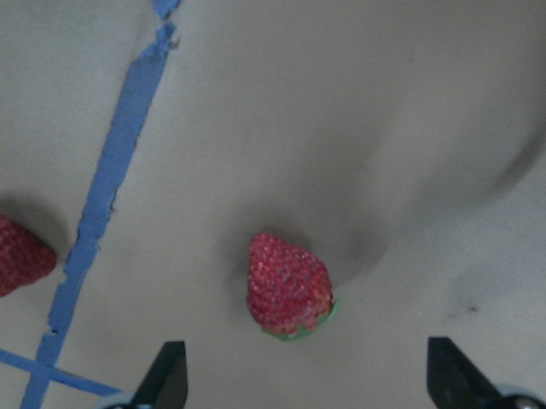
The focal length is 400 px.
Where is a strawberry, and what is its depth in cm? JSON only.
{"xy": [288, 297], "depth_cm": 13.0}
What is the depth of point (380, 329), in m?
0.170
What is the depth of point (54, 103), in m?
0.126
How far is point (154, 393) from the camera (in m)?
0.111
